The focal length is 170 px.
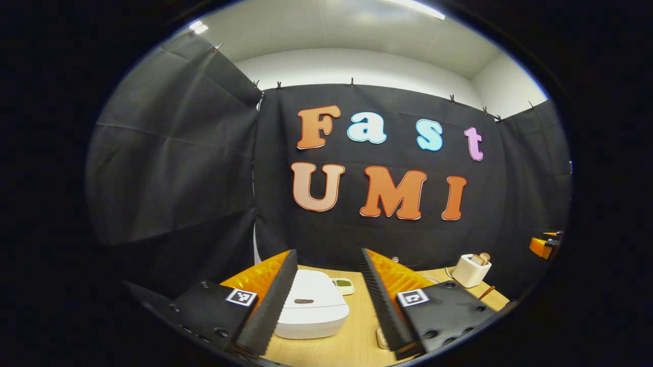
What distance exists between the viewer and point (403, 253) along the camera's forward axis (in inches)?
33.31

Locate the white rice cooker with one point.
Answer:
(311, 306)

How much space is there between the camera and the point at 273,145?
1.020 metres

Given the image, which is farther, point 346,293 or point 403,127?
point 403,127

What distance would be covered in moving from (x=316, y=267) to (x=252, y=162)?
3.010ft

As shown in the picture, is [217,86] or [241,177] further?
[241,177]

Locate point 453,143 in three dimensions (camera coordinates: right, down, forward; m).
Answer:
(0.824, -0.310, 0.793)

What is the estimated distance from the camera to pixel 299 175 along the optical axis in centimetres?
98.3

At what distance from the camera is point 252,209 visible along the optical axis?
1.008 metres

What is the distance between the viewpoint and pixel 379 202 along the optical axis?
88.4 cm

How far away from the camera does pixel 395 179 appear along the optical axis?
860mm

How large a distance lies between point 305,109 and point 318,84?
0.888 feet

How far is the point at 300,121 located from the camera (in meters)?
0.980

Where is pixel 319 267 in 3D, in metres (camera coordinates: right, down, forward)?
(-0.051, 0.626, 0.970)

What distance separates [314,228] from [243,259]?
556mm

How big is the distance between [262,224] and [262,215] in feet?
0.249

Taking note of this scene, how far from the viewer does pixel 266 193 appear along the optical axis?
3.368 feet

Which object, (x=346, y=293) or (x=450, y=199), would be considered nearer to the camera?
(x=346, y=293)
